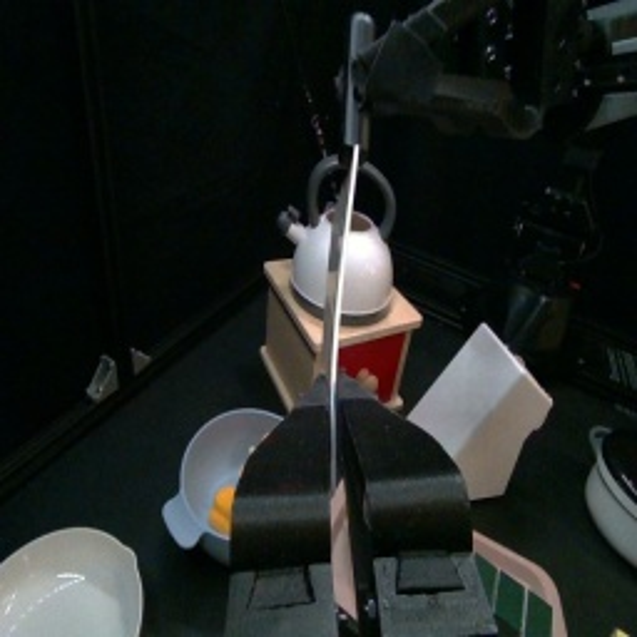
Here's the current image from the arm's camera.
* **true distance the surface at [250, 585] to the surface at [406, 518]:** 30 mm
* **lens-to-surface at [406, 518] distance:** 72 mm
* **the surface at [250, 585] camera range:** 69 mm
* **the surface at [299, 531] distance from viewpoint:** 70 mm
